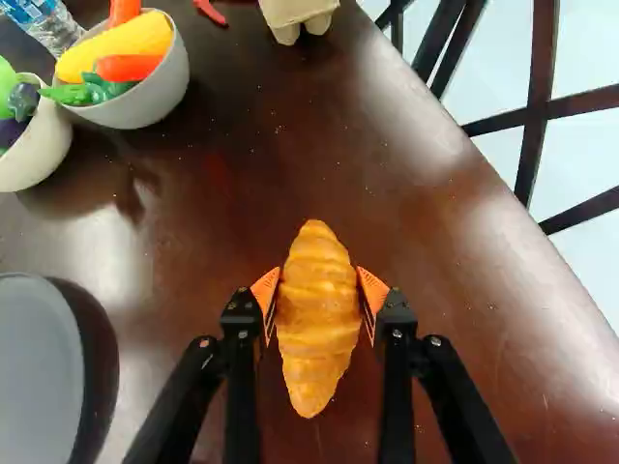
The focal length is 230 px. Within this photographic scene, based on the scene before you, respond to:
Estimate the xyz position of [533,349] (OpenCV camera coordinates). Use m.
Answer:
(0.176, 0.089, 0.185)

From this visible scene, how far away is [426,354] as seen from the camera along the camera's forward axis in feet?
0.39

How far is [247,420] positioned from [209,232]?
8.00 inches

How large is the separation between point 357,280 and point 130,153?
0.33 metres

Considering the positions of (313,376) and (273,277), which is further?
(273,277)

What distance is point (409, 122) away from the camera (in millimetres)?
263

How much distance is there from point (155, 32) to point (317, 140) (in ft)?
0.78

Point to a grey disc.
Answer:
[37, 371]

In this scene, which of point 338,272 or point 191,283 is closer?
point 338,272

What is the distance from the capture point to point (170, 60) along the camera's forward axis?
25.5 centimetres

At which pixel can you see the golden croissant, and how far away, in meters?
(315,339), 0.154 meters

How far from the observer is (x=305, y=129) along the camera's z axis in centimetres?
27.7

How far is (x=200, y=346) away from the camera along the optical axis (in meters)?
0.12

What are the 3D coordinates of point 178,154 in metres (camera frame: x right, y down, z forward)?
(-0.175, -0.109, 0.287)

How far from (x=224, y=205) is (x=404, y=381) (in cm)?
23.6

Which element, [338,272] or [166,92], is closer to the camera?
[338,272]

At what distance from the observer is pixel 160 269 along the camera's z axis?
0.804ft

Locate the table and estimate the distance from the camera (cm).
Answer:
[463, 319], 19.8 cm

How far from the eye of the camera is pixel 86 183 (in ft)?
0.96

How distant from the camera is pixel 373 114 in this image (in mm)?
272

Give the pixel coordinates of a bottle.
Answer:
[42,21]
